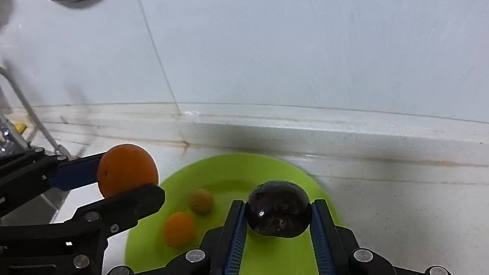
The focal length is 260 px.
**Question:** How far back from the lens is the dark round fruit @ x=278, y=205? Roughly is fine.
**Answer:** around 11 cm

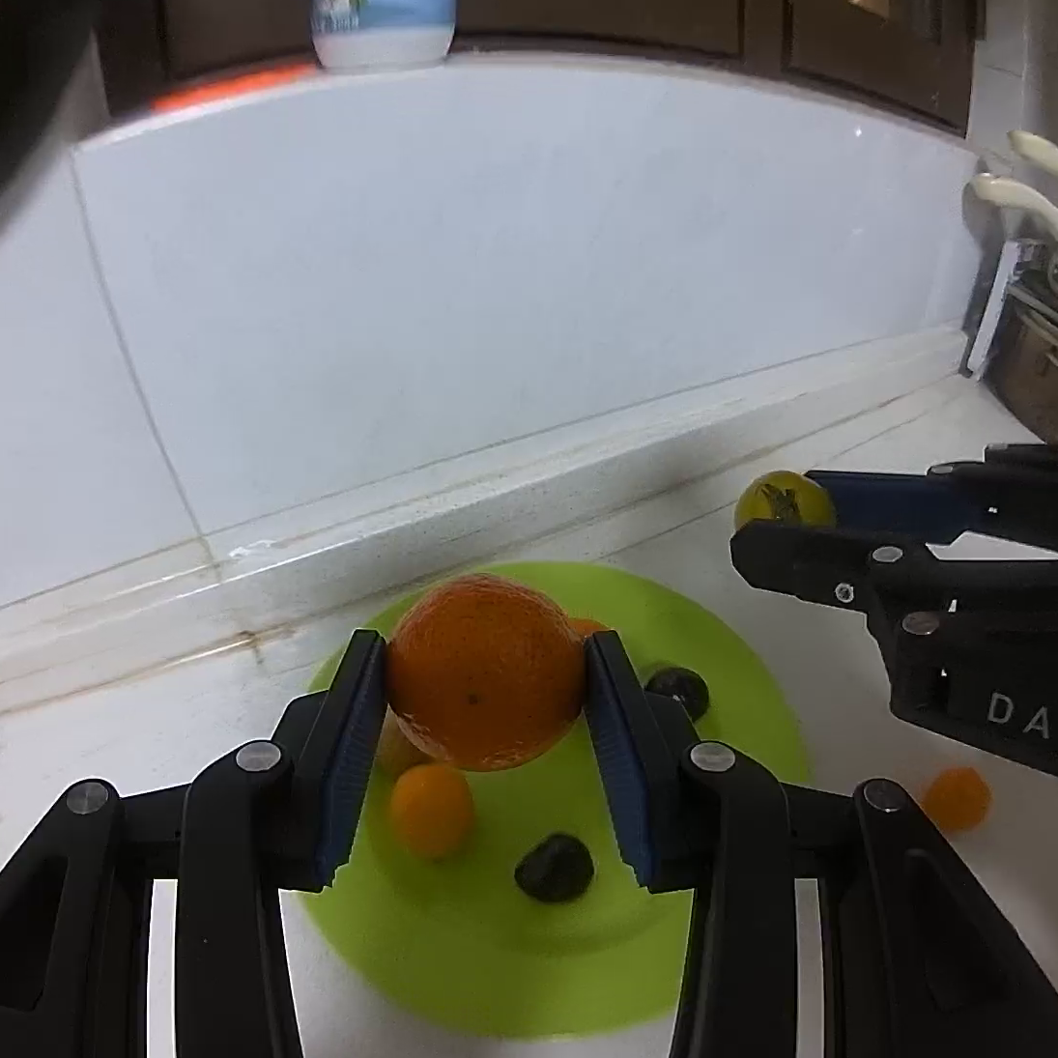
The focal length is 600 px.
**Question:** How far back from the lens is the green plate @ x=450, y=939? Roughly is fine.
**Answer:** around 17 cm

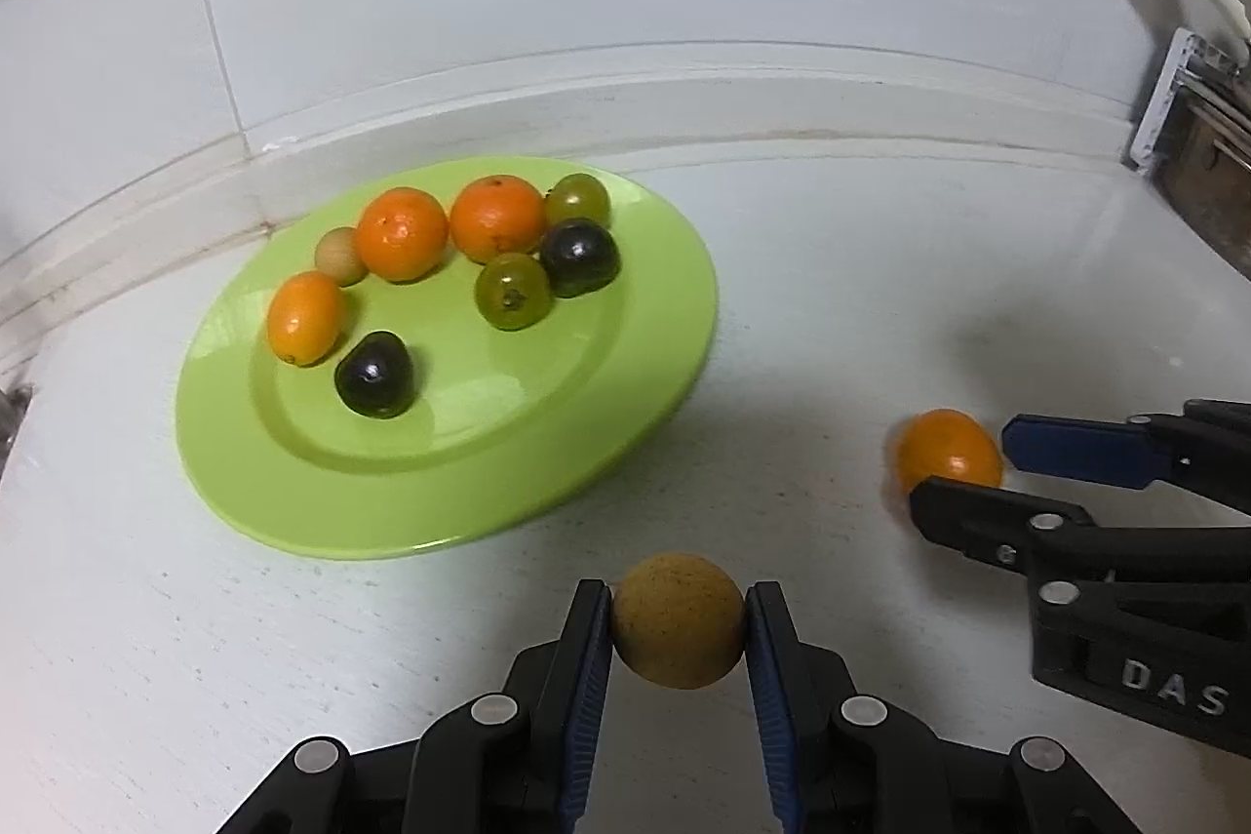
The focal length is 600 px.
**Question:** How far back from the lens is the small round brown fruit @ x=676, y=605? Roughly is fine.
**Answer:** around 10 cm

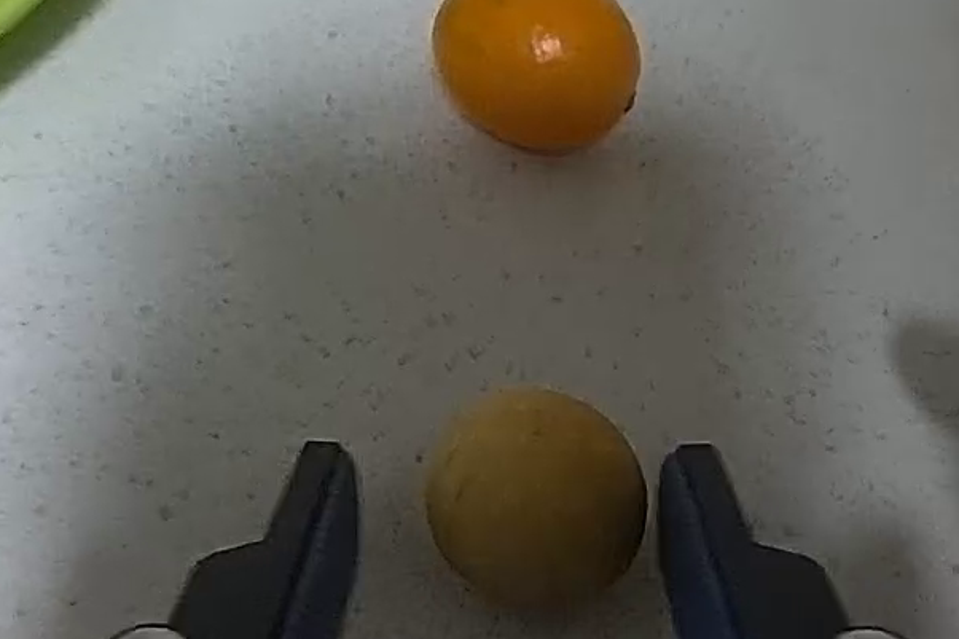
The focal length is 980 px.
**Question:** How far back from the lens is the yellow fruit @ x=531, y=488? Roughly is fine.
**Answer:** around 11 cm

